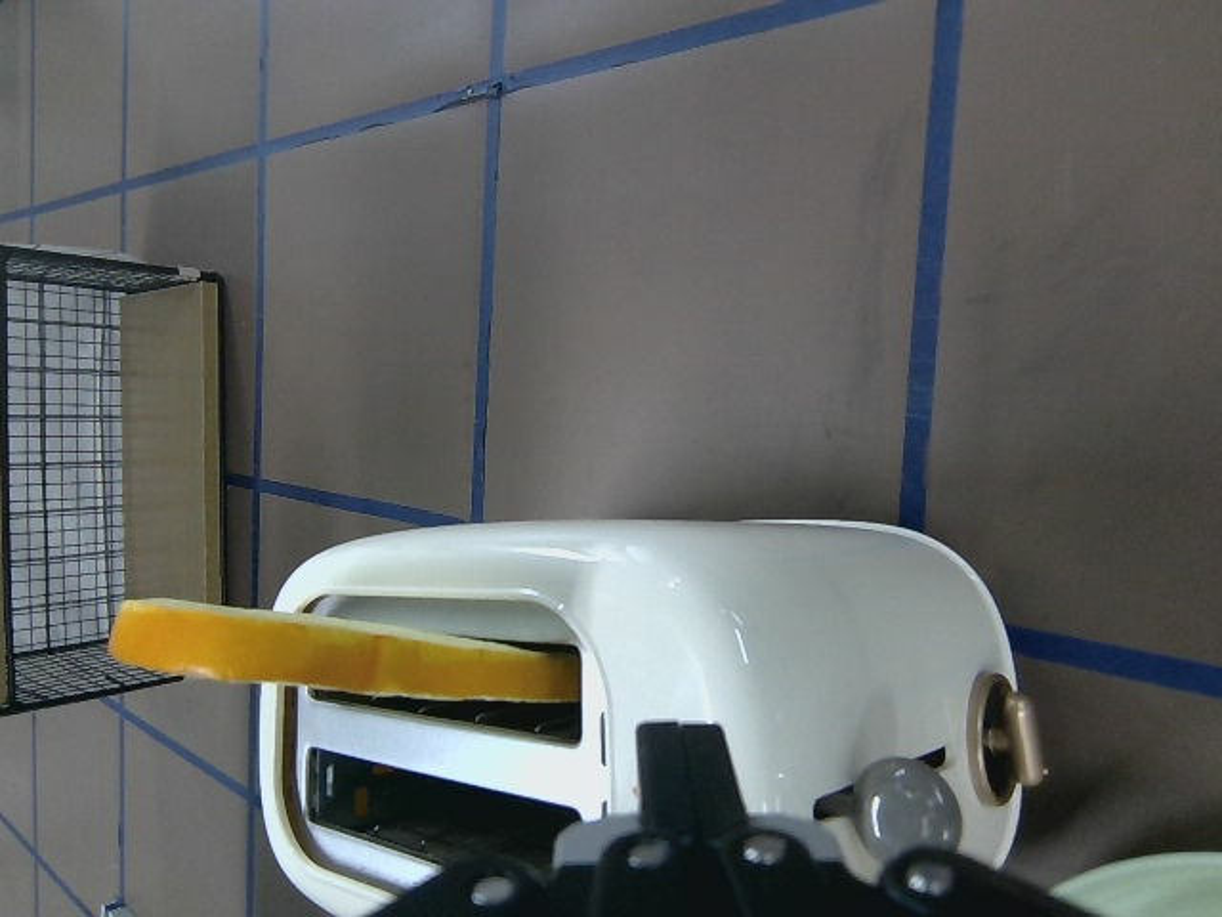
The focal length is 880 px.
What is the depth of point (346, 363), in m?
0.573
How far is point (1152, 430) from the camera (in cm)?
28.5
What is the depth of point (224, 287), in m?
0.671
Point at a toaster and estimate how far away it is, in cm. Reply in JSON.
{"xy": [842, 648], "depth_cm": 21.7}
